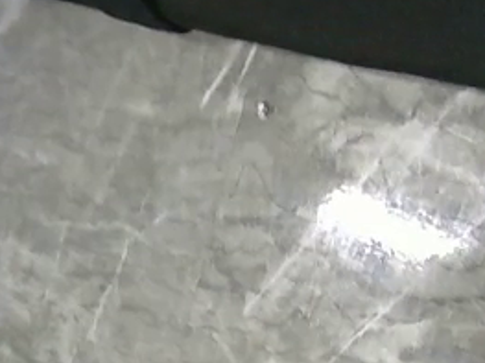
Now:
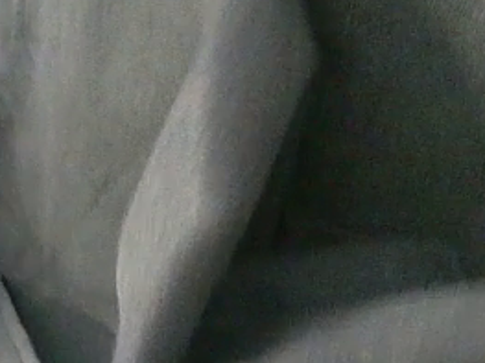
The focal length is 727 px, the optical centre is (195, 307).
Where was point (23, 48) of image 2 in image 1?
out of view
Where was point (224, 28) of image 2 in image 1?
out of view
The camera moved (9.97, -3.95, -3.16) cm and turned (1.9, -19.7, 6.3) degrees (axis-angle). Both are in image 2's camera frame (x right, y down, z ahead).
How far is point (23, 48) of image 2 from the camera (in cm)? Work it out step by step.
Same point in image 1: out of view, so can't triangulate
Estimated depth: about 18.0 cm
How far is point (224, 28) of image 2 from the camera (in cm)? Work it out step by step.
Same point in image 1: out of view, so can't triangulate
Estimated depth: about 11.7 cm
